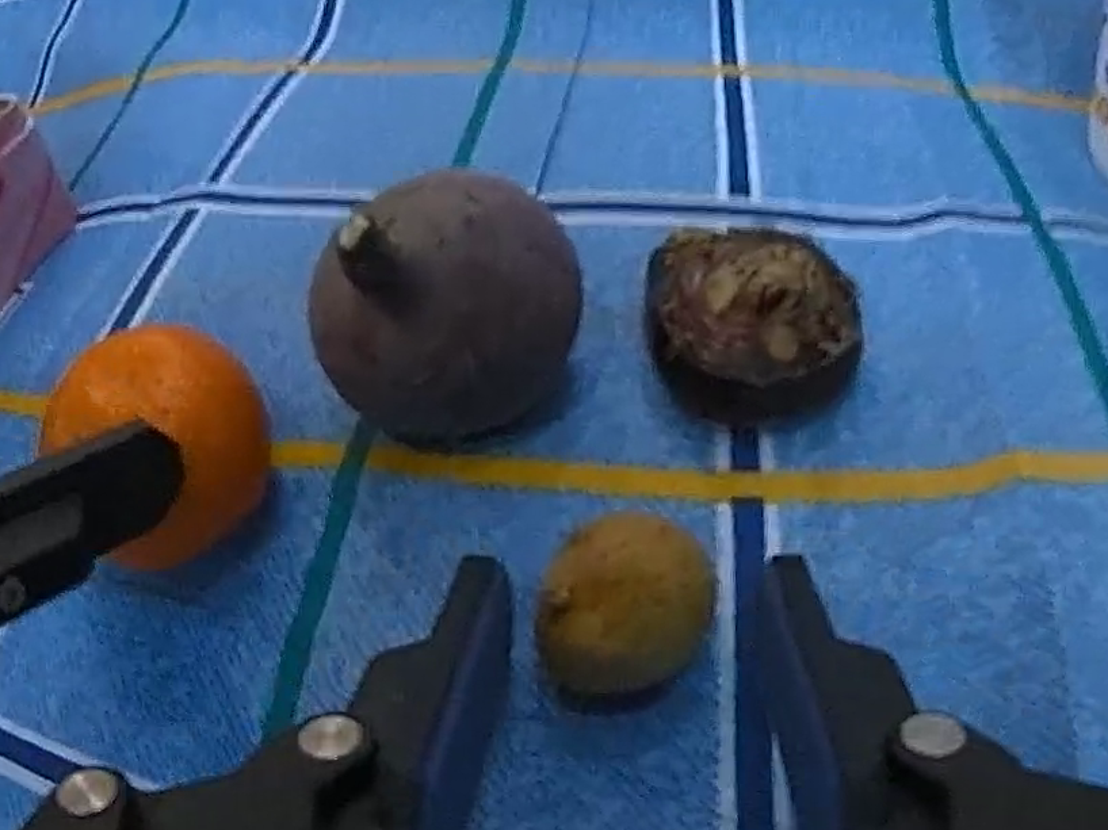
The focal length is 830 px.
bigger irl out of the small yellow-brown fruit located at (626, 591) and the dark purple fruit located at (446, 303): the dark purple fruit
To place the small yellow-brown fruit located at (626, 591) at the dark purple fruit located at (446, 303), the robot would have to move it horizontally to the left in the image.
The way the dark purple fruit located at (446, 303) must go, vertically in the frame, to land at the small yellow-brown fruit located at (626, 591) is down.
